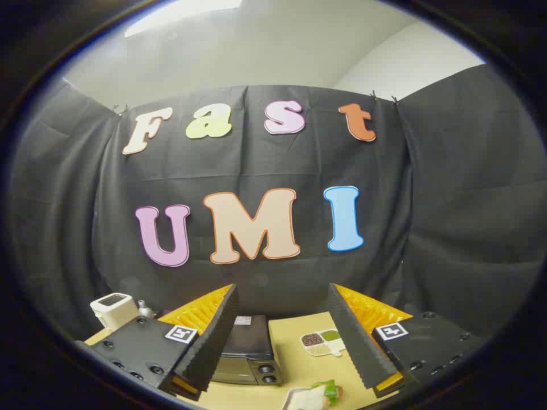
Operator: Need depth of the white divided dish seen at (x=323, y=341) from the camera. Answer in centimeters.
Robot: around 44.8cm
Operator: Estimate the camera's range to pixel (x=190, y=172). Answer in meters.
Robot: around 0.723m
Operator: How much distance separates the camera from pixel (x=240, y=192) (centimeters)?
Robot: around 72.7cm
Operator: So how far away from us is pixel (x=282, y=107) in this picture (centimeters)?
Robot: around 81.7cm
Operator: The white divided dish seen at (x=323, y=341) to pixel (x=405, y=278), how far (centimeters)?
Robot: around 61.0cm
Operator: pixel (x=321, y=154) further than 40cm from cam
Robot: yes
